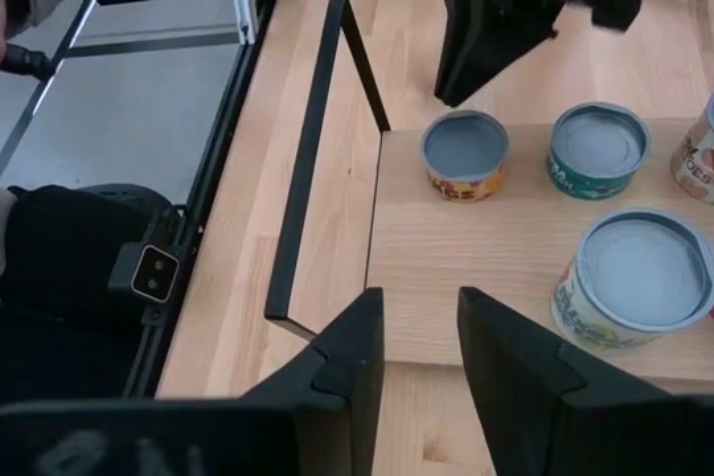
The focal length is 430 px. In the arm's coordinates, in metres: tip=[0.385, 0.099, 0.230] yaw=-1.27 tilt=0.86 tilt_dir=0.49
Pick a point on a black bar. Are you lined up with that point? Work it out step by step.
Black bar: at (349, 20)
Going straight down, the gripper lands at: (469, 411)
Offset right in the picture ≈ -0.049 m
Offset up in the picture ≈ 0.219 m
Picture right, in the arm's axes = (cos(yaw), sin(yaw)) = (cos(-1.27), sin(-1.27)) = (0.296, -0.955)
Picture up, in the arm's axes = (-sin(yaw), cos(yaw)) = (0.955, 0.296)
Move = offset right × picture right + offset up × picture up = -0.049 × (0.296, -0.955) + 0.219 × (0.955, 0.296) = (0.195, 0.112) m
Goal = tip + move = (0.385, 0.099) + (0.195, 0.112) = (0.580, 0.211) m
Distance to move = √(0.195² + 0.112²) = 0.225 m
Lined up (within 0.02 m)? 0.225 ≥ 0.02, so no
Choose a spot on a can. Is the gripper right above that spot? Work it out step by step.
Can: at (640, 283)
Going straight down, the gripper lands at: (469, 411)
Offset right in the picture ≈ 0.094 m
Offset up in the picture ≈ 0.045 m
Picture right, in the arm's axes = (cos(yaw), sin(yaw)) = (cos(-1.27), sin(-1.27)) = (0.296, -0.955)
Picture up, in the arm's axes = (-sin(yaw), cos(yaw)) = (0.955, 0.296)
Move = offset right × picture right + offset up × picture up = 0.094 × (0.296, -0.955) + 0.045 × (0.955, 0.296) = (0.071, -0.076) m
Goal = tip + move = (0.385, 0.099) + (0.071, -0.076) = (0.456, 0.023) m
Distance to move = √(0.071² + (-0.076)²) = 0.104 m
Lined up (within 0.02 m)? 0.104 ≥ 0.02, so no
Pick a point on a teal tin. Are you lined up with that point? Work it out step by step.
Teal tin: at (602, 136)
Going straight down, the gripper lands at: (469, 411)
Offset right in the picture ≈ 0.114 m
Offset up in the picture ≈ 0.176 m
Picture right, in the arm's axes = (cos(yaw), sin(yaw)) = (cos(-1.27), sin(-1.27)) = (0.296, -0.955)
Picture up, in the arm's axes = (-sin(yaw), cos(yaw)) = (0.955, 0.296)
Move = offset right × picture right + offset up × picture up = 0.114 × (0.296, -0.955) + 0.176 × (0.955, 0.296) = (0.202, -0.057) m
Goal = tip + move = (0.385, 0.099) + (0.202, -0.057) = (0.587, 0.042) m
Distance to move = √(0.202² + (-0.057)²) = 0.210 m
Lined up (within 0.02 m)? 0.210 ≥ 0.02, so no
